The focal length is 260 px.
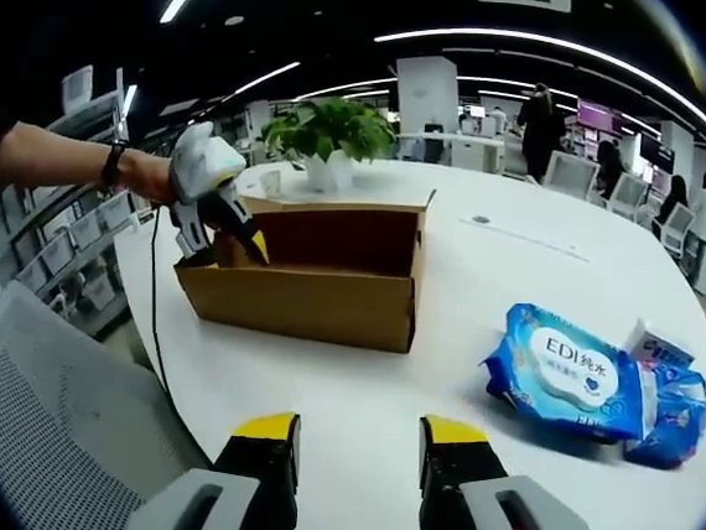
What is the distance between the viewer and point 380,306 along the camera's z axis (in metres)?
0.22

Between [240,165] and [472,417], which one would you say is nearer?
[472,417]

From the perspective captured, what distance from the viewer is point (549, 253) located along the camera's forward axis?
0.39m

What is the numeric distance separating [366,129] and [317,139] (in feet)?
0.44

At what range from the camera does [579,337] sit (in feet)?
0.59

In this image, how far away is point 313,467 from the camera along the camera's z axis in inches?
6.01

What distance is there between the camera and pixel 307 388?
0.718 feet

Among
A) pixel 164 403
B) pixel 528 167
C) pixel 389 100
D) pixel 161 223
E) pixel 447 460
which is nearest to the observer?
pixel 447 460

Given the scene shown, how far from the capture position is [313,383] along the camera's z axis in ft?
0.73

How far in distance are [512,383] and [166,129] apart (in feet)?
22.57

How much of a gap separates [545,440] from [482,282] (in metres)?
0.23

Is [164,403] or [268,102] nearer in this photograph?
[164,403]

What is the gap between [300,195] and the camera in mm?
791

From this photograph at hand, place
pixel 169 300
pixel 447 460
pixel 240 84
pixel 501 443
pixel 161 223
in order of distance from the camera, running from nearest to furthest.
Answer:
pixel 447 460 < pixel 501 443 < pixel 169 300 < pixel 161 223 < pixel 240 84

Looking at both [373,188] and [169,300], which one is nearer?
[169,300]

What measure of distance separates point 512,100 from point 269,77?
17.917ft

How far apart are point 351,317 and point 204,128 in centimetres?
24.5

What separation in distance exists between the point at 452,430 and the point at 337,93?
679.5 cm

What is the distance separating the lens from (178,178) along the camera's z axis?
0.23 meters

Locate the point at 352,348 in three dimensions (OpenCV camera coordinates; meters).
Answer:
(-0.001, 0.085, 0.257)

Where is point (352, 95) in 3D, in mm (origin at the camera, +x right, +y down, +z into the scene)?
(-34, -4071, 5340)

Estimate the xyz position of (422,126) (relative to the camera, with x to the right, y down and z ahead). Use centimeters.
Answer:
(146.4, -301.1, 495.6)

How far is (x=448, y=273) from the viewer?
0.35 metres
